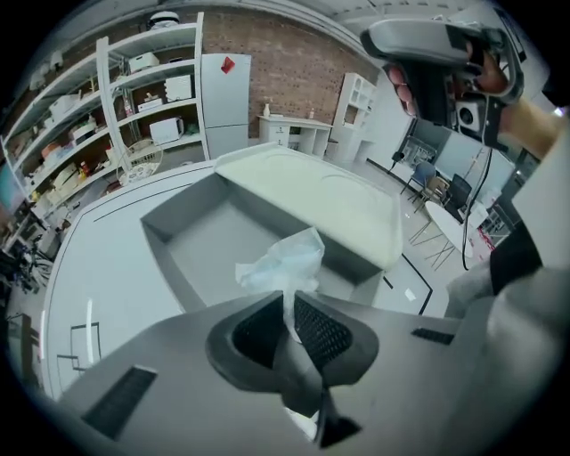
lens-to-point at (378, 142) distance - 9 feet
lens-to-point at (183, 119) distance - 4 feet
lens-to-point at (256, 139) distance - 7 feet
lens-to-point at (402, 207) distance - 6 feet
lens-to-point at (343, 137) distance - 8 feet
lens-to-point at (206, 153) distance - 4 feet
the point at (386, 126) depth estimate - 8 feet
